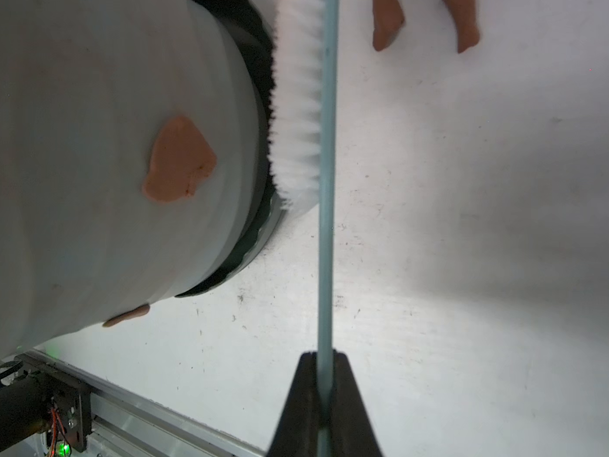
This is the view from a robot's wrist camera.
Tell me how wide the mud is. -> Approximately 0.027 metres
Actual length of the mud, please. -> Approximately 0.039 metres
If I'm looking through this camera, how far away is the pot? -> Approximately 0.094 metres
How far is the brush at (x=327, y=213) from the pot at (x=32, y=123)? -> Approximately 0.100 metres
